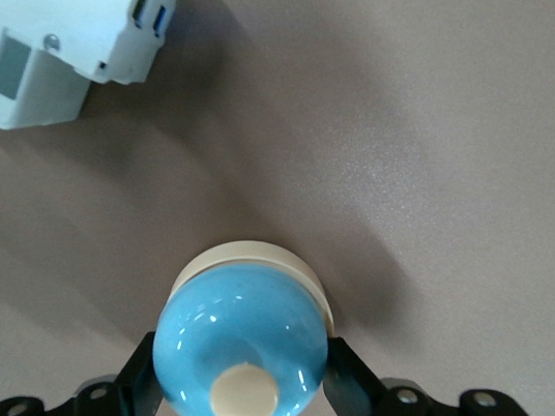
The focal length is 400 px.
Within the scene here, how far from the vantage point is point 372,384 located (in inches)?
4.47

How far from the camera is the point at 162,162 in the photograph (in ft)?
0.447

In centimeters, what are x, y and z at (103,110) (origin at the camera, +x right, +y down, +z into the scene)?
(-5.8, -3.3, 13.2)

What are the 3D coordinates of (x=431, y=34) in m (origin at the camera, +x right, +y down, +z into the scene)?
(0.048, -0.054, 0.124)

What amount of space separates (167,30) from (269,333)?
0.098 m

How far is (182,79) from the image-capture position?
129mm

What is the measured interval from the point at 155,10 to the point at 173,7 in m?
0.013

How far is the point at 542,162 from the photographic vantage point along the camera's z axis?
13.5 centimetres

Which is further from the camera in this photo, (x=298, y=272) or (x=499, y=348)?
(x=499, y=348)

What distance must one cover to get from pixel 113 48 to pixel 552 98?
134 millimetres

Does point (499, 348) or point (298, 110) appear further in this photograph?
point (499, 348)

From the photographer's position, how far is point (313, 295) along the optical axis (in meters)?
0.131

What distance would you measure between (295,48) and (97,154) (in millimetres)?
75

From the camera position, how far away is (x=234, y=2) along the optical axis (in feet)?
0.400

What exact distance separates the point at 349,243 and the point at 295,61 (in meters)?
0.065

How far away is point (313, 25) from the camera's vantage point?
0.406 feet

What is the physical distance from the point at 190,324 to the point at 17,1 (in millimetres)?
92

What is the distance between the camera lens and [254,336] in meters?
0.111

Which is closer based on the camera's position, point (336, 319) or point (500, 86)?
point (500, 86)

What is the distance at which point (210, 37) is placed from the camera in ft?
0.410

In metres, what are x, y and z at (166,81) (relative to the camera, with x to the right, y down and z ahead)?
(-0.036, -0.041, 0.129)
